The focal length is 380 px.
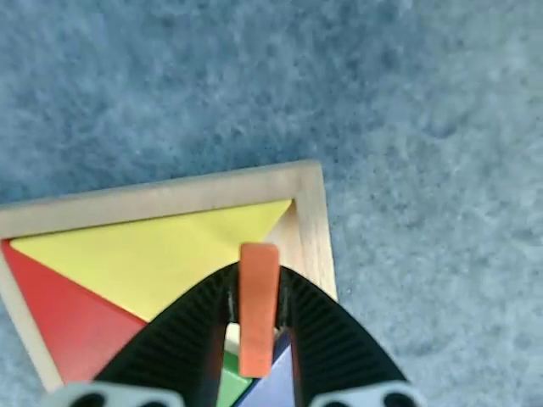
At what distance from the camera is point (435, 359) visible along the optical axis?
0.158 meters

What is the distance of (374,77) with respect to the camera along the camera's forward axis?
0.119m

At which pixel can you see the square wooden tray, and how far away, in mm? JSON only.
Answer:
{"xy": [311, 222], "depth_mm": 128}

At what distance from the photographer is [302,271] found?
5.53 inches

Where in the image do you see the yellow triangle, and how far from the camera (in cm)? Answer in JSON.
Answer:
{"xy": [161, 254], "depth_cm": 13.1}

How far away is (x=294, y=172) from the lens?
12.2cm

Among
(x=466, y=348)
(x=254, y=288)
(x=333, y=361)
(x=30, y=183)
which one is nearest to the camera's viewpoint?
(x=333, y=361)

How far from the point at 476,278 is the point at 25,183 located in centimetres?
16.6

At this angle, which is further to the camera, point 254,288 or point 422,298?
point 422,298

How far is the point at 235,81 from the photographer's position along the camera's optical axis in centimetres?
12.0

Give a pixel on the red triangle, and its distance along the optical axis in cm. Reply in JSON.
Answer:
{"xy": [59, 318], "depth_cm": 14.0}

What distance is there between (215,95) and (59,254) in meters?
0.076

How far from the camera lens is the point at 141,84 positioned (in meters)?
0.120

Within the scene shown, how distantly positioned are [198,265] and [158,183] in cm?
3.1

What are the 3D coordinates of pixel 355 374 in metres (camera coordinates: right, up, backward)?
(0.016, -0.036, -0.082)

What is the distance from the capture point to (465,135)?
0.411ft

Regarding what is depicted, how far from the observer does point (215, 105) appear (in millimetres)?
123

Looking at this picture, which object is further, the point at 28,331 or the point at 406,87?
the point at 28,331

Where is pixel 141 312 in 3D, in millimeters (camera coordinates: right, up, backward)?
(-51, -39, -139)
